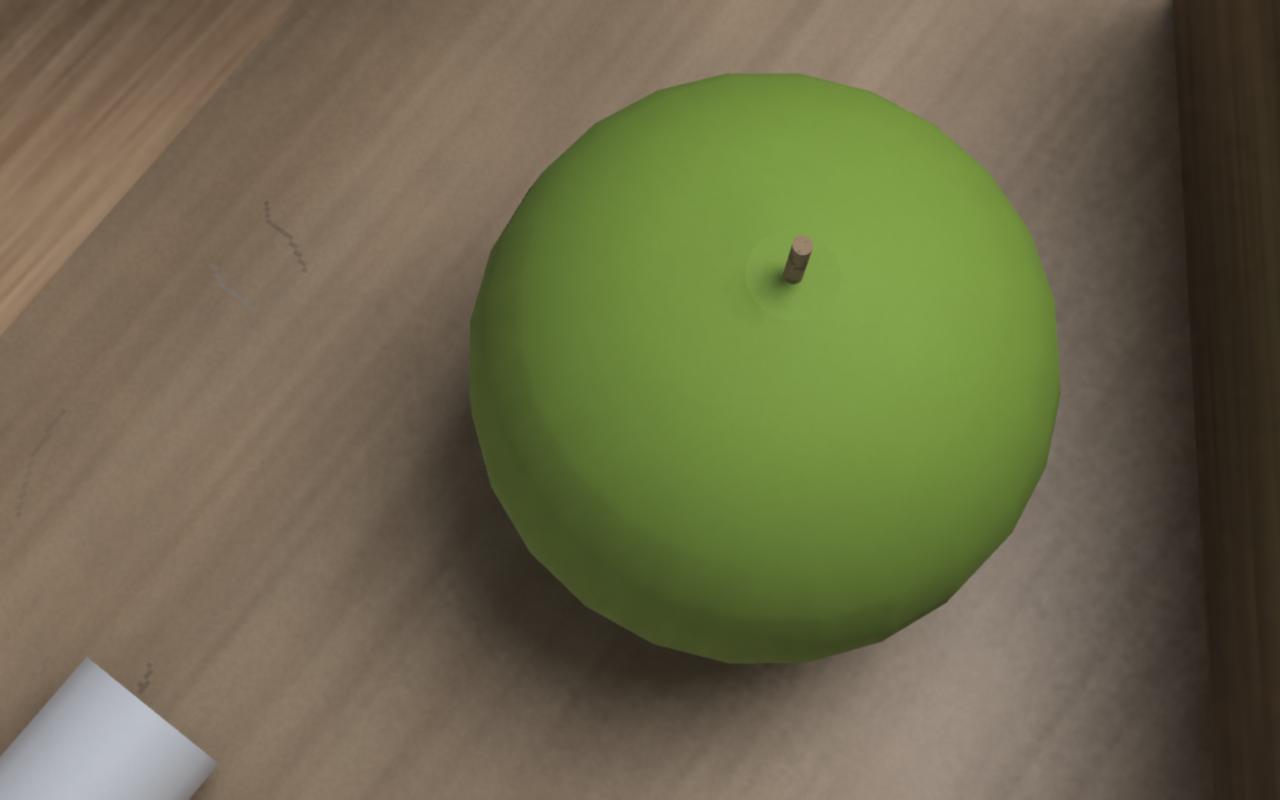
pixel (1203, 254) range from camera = 13.0 inches.
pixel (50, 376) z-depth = 12.8 inches.
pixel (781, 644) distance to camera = 10.8 inches.
